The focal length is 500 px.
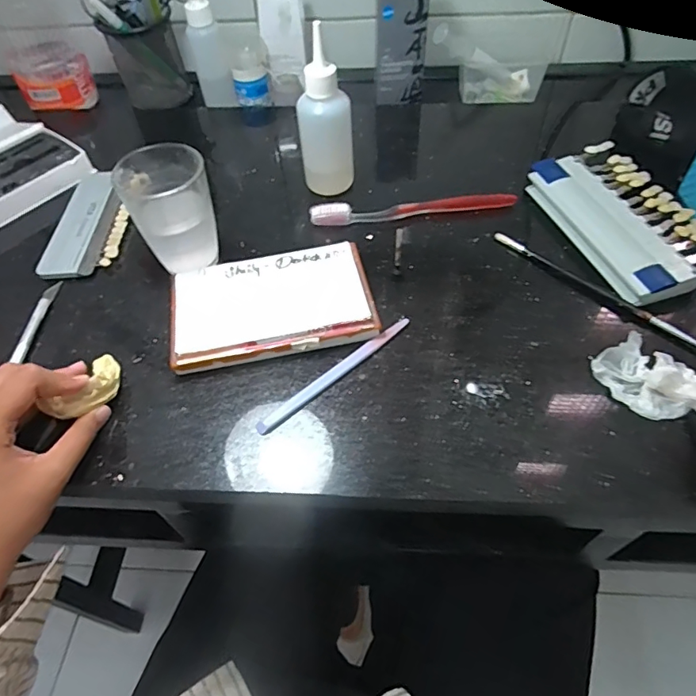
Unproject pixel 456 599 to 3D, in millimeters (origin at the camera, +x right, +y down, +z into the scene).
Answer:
(89, 207, 418)

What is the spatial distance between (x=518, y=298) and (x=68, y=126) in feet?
2.003

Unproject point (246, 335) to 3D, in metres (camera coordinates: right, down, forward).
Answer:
(-0.075, -0.009, 0.373)

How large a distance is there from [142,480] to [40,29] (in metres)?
0.574

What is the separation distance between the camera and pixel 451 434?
0.337m

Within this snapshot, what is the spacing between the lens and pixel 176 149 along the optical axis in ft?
1.284

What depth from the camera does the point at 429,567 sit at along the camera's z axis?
431mm

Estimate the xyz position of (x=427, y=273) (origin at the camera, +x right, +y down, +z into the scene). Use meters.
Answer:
(0.067, -0.063, 0.423)

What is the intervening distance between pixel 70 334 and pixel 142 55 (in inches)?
15.10

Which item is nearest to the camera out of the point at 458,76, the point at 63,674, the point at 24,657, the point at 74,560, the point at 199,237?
the point at 24,657

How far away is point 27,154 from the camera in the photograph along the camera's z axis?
522 millimetres

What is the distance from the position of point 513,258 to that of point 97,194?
1.311 ft

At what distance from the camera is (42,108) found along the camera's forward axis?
621mm

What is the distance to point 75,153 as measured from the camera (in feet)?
1.691

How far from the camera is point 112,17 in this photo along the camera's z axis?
54.0 centimetres

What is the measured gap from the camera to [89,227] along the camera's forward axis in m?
0.468

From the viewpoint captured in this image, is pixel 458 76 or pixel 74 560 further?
pixel 74 560

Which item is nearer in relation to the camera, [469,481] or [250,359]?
[469,481]

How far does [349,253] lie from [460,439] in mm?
176

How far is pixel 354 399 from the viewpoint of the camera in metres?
0.355

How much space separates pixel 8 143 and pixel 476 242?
1.635 feet

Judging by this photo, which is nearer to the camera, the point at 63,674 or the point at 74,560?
the point at 74,560

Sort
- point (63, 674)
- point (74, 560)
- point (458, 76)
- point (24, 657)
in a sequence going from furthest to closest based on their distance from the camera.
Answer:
point (63, 674), point (74, 560), point (458, 76), point (24, 657)
